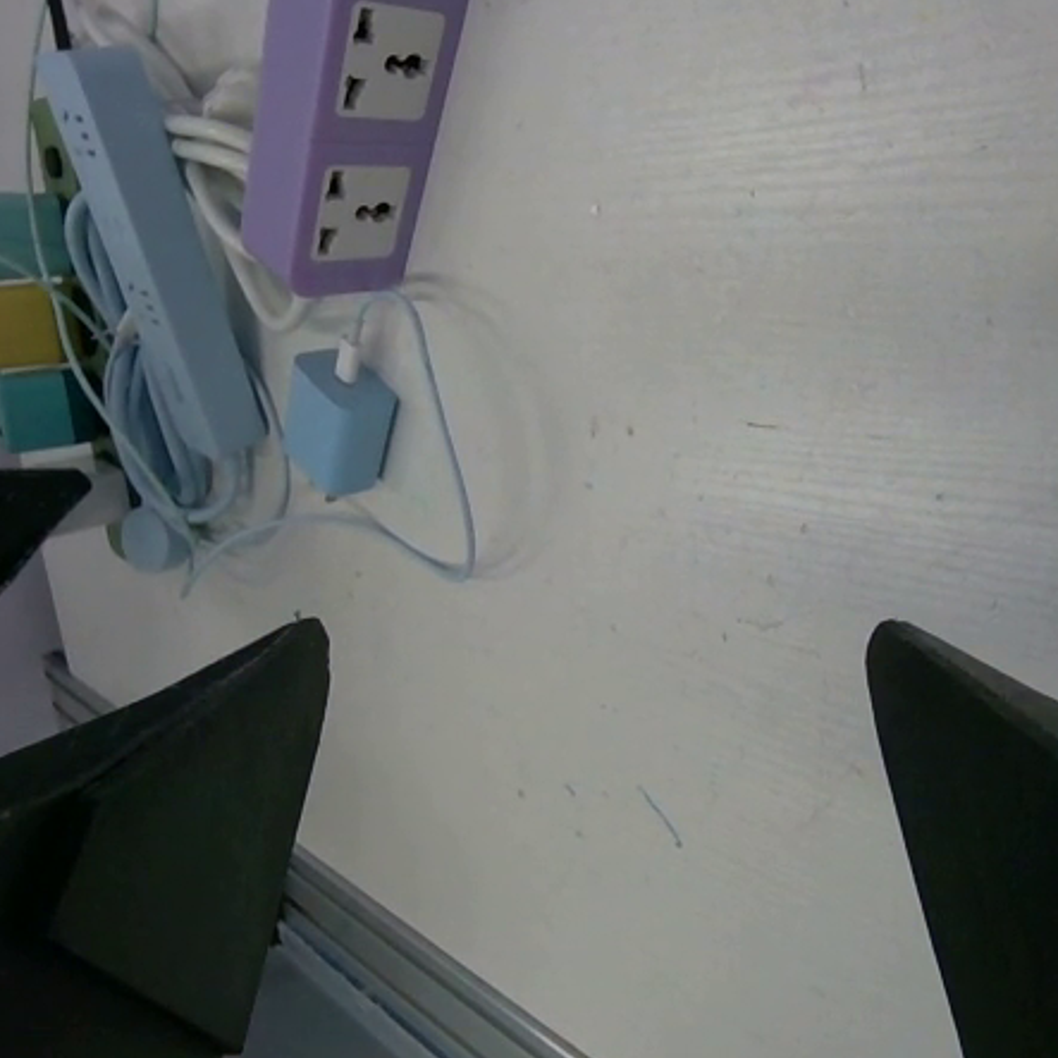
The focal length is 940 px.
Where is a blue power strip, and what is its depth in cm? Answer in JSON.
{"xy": [106, 111], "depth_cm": 35.1}
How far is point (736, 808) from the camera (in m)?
0.294
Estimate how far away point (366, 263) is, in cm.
32.8
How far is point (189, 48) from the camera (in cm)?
40.9
